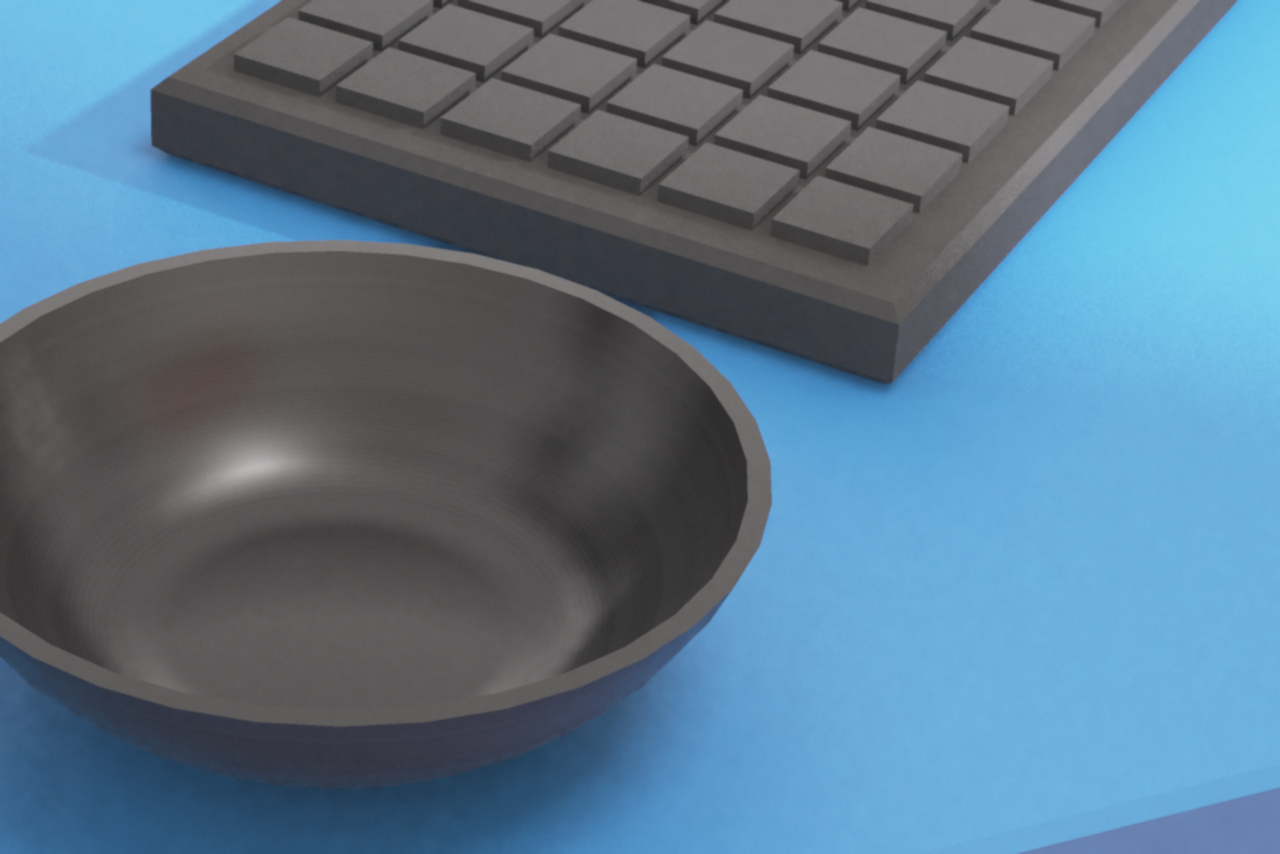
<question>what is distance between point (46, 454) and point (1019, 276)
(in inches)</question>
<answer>The distance from point (46, 454) to point (1019, 276) is 6 inches.</answer>
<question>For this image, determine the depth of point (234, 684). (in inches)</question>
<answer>The range from the camera to point (234, 684) is 17 inches.</answer>
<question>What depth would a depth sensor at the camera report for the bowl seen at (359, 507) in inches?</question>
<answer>The photo places the bowl seen at (359, 507) at a depth of 18 inches.</answer>
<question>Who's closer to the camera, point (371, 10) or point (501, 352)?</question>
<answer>Of point (371, 10) and point (501, 352), the camera is closer to point (501, 352).</answer>
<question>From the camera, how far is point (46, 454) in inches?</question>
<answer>The photo places point (46, 454) at a depth of 18 inches.</answer>
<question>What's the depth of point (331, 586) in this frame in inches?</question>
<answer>Looking through the camera, point (331, 586) is about 18 inches away.</answer>
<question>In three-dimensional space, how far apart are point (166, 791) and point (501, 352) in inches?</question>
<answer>Point (166, 791) and point (501, 352) sit about 3 inches from each other.</answer>
